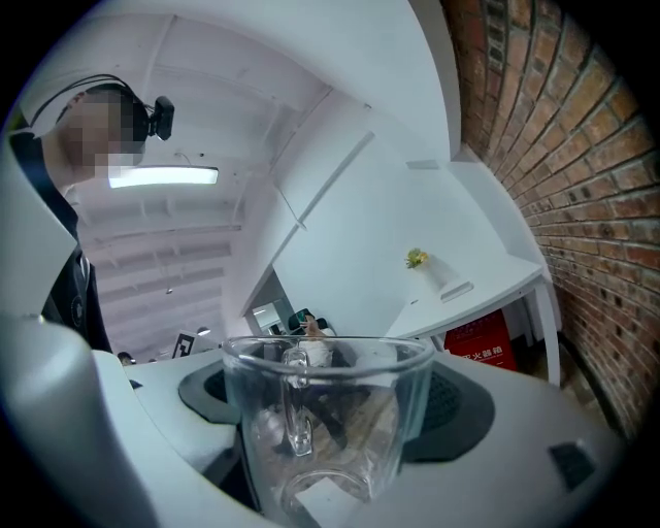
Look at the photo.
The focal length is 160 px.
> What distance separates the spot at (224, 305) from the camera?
It's roughly 4.80 m from the lens.
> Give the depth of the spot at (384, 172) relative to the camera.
1.17 m from the camera.
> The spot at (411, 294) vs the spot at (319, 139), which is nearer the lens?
The spot at (411, 294) sits closer.
